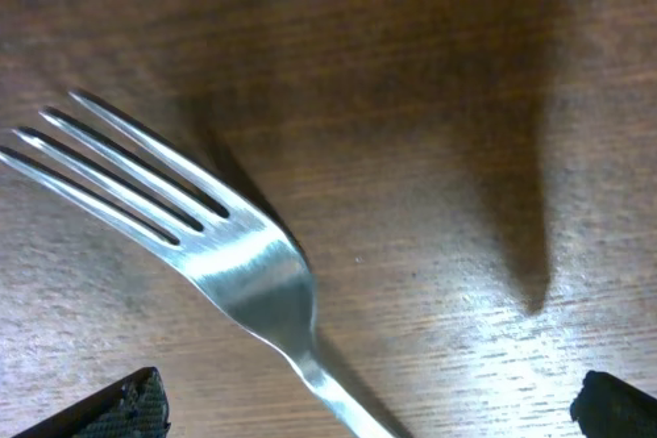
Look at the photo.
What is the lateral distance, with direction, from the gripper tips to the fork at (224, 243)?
3 centimeters to the left
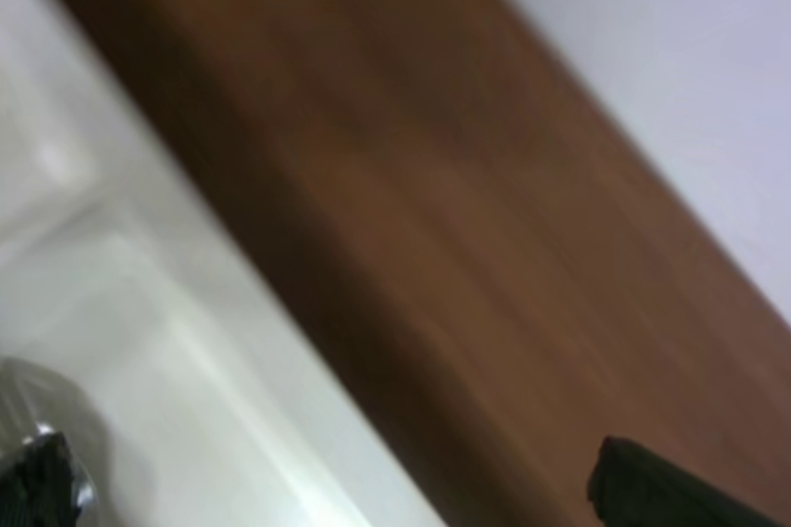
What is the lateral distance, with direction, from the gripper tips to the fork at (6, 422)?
11 centimeters to the left
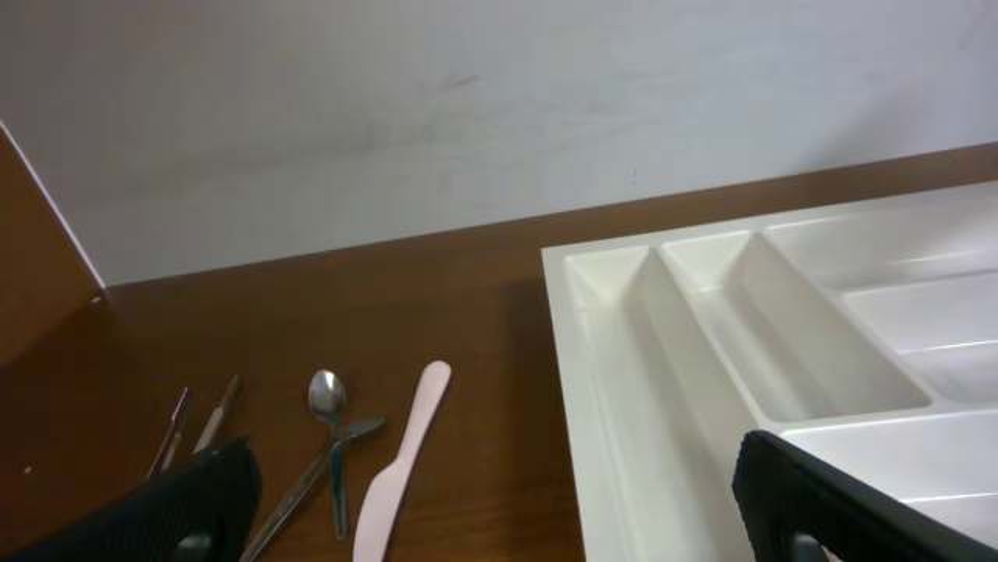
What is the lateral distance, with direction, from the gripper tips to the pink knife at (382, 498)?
7 centimeters to the left
